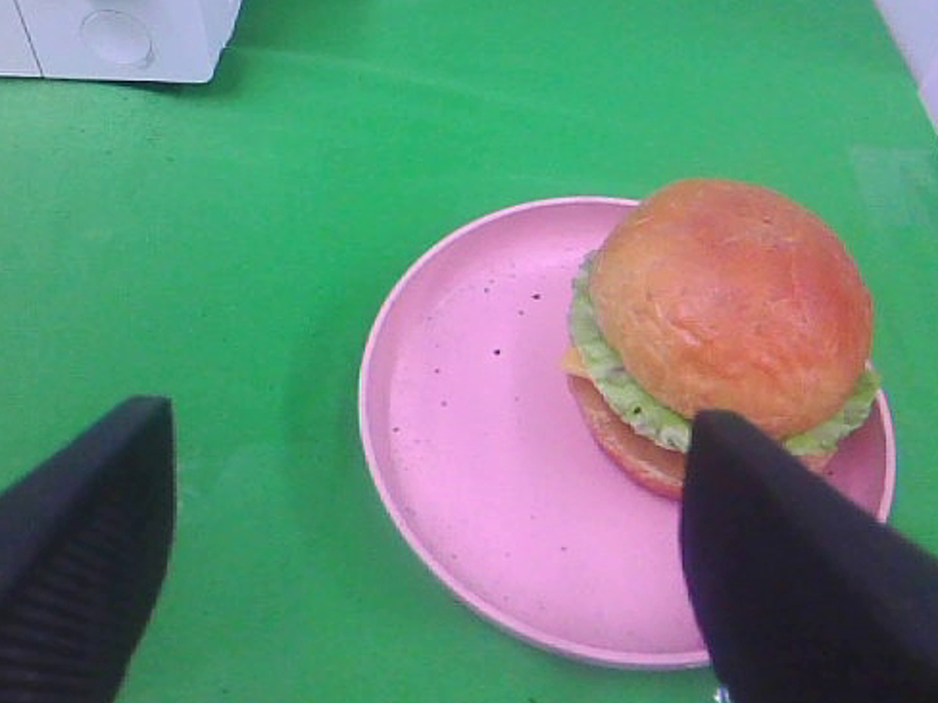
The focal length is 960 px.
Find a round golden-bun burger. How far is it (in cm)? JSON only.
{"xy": [721, 298], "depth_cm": 32.7}
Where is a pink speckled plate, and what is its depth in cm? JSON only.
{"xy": [496, 484], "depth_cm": 38.9}
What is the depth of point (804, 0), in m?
0.61
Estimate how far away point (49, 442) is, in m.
0.40
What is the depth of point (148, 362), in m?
0.43
